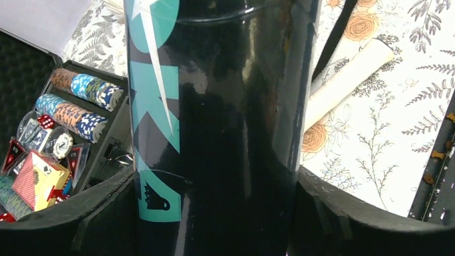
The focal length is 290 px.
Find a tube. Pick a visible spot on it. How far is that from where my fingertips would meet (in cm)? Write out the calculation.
Where the fingertips would meet: at (218, 164), depth ~ 14.9 cm
Tube: at (222, 20), depth ~ 6.9 cm
Forward = object depth - fingertip depth = 6.9 - 14.9 = -8.0 cm
Right of the fingertips ~ 0.2 cm
Down from the fingertips ~ -4.5 cm
Total distance = sqrt(forward**2 + right**2 + down**2) = sqrt((-8.0)**2 + 0.2**2 + (-4.5)**2) = 9.2 cm
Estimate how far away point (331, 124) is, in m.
0.317
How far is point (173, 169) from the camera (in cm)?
8.5
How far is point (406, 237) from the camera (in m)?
0.046
